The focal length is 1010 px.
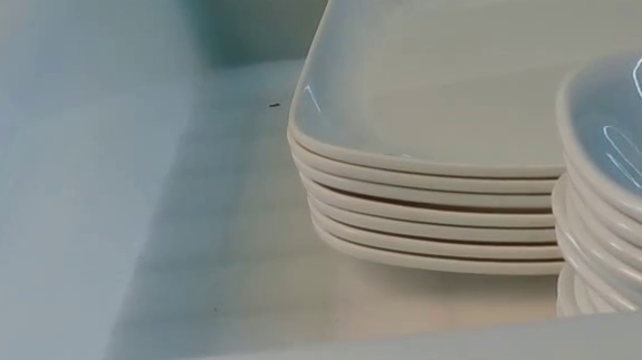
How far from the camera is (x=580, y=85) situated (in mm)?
290

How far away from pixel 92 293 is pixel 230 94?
0.213 metres

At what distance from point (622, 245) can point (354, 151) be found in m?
0.142

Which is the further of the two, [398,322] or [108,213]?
[108,213]

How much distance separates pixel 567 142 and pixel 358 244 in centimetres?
13.3

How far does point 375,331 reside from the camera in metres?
0.383

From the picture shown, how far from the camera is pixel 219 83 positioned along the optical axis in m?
0.615

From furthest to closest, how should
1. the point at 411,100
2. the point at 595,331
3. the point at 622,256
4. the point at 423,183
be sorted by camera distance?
the point at 411,100 → the point at 423,183 → the point at 622,256 → the point at 595,331

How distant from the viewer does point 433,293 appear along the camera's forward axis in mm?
395

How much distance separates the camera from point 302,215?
0.467m

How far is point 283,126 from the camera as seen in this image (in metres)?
0.554

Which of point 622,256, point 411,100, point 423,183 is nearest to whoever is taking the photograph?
point 622,256

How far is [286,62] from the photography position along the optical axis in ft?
2.067

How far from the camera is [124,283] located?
0.439 meters

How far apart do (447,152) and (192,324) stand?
0.121 metres

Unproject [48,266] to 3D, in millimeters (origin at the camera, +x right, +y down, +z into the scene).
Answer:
(-97, 32, 382)

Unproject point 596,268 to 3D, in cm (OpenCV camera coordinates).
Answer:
(6.8, 2.2, 24.1)

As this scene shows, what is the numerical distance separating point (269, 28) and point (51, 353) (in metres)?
0.304

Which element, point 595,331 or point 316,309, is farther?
point 316,309

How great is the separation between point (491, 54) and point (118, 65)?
0.173 meters

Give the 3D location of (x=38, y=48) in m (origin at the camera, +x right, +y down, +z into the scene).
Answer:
(-0.106, -0.050, 0.407)

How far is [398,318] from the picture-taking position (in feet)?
1.265

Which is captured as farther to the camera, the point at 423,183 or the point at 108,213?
the point at 108,213
